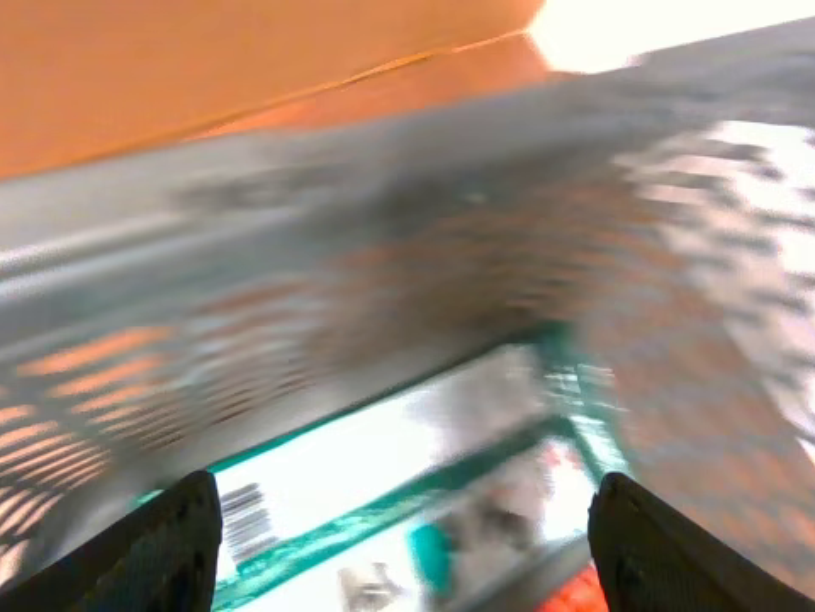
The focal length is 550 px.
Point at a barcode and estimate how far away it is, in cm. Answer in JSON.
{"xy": [248, 526], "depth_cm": 30.7}
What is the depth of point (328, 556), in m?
0.316
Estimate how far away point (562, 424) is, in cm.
39.5
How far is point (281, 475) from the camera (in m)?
0.321
